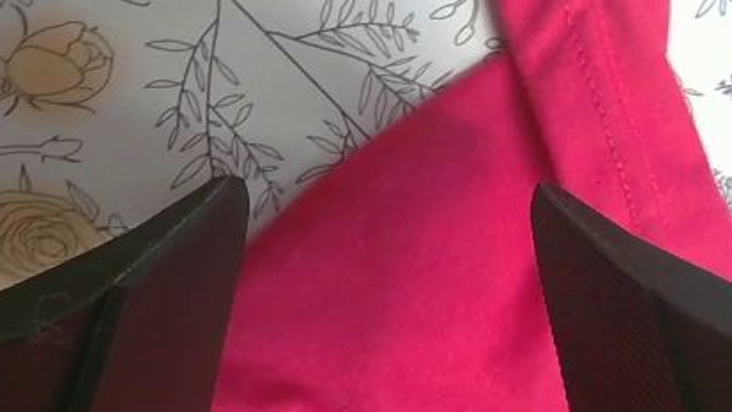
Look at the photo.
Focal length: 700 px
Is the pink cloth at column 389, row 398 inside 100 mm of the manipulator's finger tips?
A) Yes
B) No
A) Yes

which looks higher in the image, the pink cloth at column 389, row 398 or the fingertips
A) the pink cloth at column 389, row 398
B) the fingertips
B) the fingertips

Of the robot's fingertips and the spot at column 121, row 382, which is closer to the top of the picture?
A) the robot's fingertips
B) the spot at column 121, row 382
A) the robot's fingertips

